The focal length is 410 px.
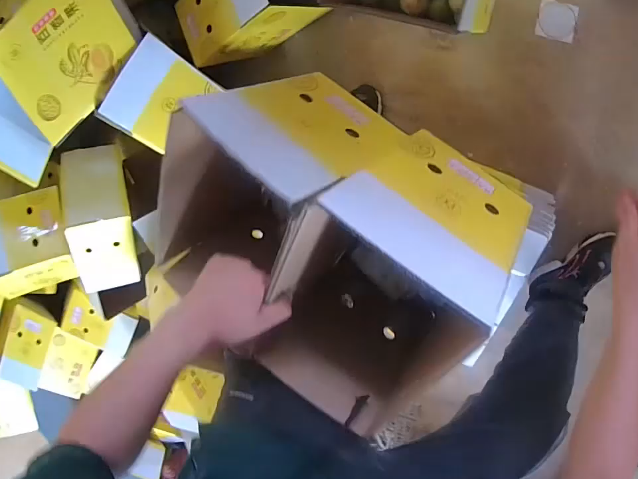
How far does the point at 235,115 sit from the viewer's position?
0.42 meters

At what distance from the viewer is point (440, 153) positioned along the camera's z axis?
1.572 ft

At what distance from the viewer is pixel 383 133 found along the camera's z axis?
1.629 ft

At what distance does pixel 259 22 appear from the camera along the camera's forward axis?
2.595ft

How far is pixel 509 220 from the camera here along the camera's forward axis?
42.8 cm

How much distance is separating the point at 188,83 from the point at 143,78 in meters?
0.10

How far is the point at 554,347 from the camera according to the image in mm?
650

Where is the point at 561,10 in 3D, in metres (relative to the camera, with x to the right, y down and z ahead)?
(0.476, -0.479, 0.633)

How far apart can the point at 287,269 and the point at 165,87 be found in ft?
1.71

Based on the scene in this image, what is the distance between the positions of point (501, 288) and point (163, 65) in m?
0.67

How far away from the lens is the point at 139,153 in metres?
0.98

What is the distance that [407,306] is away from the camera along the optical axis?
64.0 cm

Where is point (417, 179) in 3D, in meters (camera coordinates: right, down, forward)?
(0.102, -0.062, 0.412)

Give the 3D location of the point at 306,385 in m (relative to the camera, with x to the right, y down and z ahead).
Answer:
(-0.025, 0.189, 0.510)

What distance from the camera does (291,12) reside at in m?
0.81
